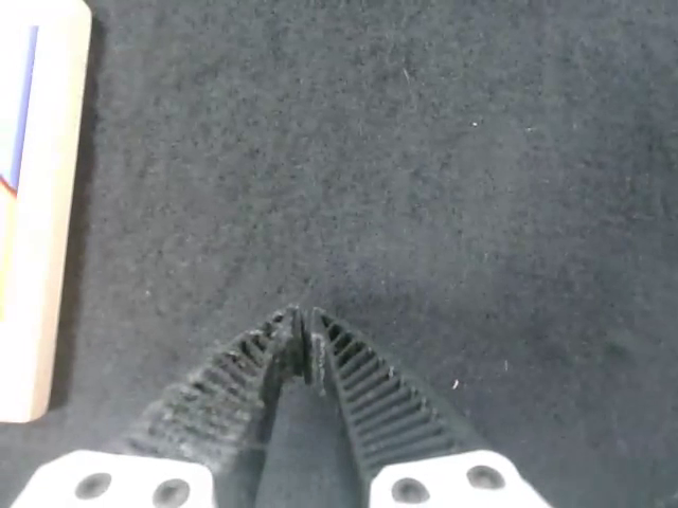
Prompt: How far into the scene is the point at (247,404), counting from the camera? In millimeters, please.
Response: About 92 mm

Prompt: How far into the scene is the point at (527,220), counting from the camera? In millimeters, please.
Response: About 143 mm

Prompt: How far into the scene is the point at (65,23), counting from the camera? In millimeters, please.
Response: About 140 mm

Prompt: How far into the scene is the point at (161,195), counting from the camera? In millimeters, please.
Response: About 142 mm

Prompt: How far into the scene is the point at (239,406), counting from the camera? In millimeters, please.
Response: About 92 mm

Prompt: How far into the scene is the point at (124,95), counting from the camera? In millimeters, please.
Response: About 144 mm

